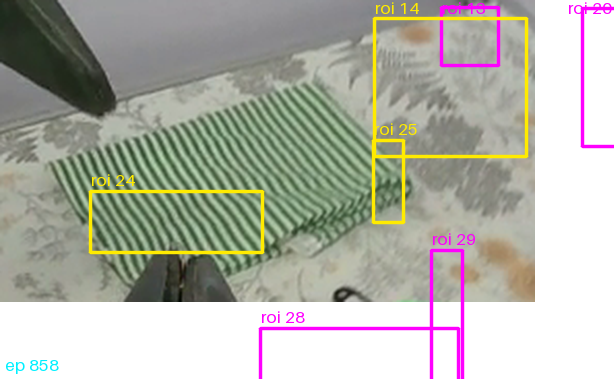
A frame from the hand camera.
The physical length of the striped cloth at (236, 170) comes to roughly 27.1 cm.
